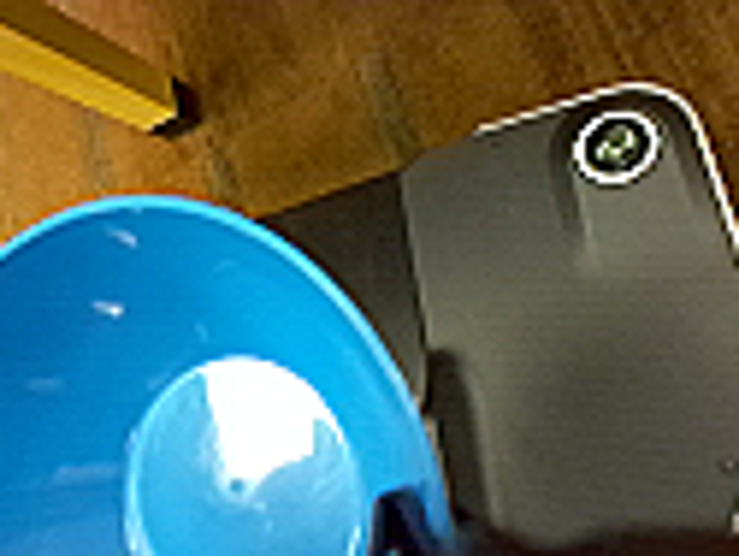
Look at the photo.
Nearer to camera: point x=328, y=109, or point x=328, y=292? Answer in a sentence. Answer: Of point x=328, y=109 and point x=328, y=292, the lower depth value goes to point x=328, y=292.
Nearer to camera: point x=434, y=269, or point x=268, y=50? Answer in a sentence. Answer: Of point x=434, y=269 and point x=268, y=50, the lower depth value goes to point x=434, y=269.
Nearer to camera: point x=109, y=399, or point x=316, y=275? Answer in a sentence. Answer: Of point x=109, y=399 and point x=316, y=275, the lower depth value goes to point x=316, y=275.
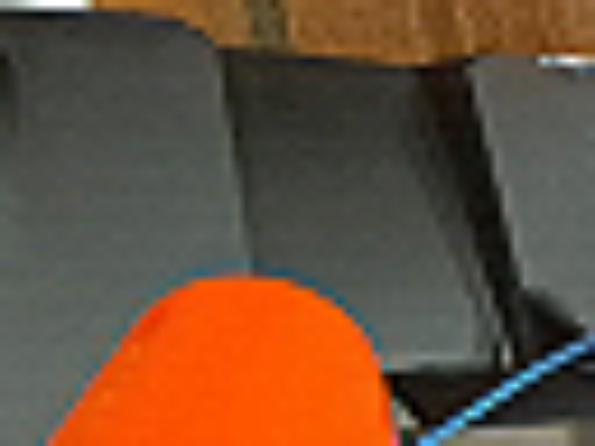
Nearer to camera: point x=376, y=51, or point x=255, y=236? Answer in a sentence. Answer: Of point x=376, y=51 and point x=255, y=236, the lower depth value goes to point x=255, y=236.
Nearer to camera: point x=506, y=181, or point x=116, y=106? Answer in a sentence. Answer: Of point x=506, y=181 and point x=116, y=106, the lower depth value goes to point x=116, y=106.
